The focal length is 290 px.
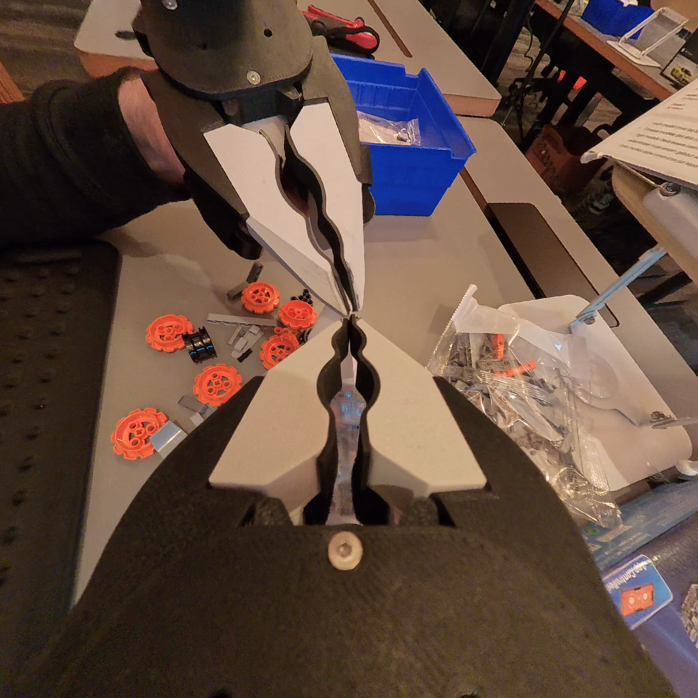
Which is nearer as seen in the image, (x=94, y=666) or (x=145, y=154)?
(x=94, y=666)

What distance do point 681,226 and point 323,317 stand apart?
0.912 ft

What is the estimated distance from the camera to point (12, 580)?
17.8cm

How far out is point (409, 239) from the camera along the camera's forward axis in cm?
41.4

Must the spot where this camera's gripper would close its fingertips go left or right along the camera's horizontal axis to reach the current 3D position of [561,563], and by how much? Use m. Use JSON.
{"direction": "right", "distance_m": 0.037}

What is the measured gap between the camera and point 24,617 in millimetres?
173

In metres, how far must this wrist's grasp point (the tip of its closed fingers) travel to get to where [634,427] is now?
0.380

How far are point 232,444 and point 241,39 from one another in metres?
0.174

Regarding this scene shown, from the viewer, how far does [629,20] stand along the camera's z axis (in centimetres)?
135.0

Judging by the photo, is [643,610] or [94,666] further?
[643,610]

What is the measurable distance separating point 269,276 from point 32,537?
0.919 feet

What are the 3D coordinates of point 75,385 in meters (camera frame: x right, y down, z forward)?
(-0.221, 0.029, 0.237)

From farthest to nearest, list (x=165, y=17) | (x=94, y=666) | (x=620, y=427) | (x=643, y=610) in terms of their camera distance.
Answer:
(x=620, y=427), (x=643, y=610), (x=165, y=17), (x=94, y=666)

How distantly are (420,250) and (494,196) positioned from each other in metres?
0.217

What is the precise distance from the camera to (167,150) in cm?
20.7

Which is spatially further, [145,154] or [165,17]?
[145,154]

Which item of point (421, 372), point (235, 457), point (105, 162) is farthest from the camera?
point (105, 162)

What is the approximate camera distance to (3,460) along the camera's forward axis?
0.669ft

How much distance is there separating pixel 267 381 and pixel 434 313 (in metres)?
0.303

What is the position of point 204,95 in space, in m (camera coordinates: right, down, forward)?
(-0.063, -0.111, 0.128)

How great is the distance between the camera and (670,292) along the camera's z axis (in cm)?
148.2

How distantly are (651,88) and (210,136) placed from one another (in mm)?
1936

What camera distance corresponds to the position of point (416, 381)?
0.093 metres

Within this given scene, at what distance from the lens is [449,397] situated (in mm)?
87

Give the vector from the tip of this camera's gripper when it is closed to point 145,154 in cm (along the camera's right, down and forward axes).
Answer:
(-15.5, -13.3, 7.0)

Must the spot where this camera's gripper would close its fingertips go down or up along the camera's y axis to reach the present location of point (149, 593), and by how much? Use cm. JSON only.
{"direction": "down", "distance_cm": 5.2}

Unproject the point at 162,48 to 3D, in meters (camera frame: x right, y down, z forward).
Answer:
(-0.079, -0.126, 0.123)
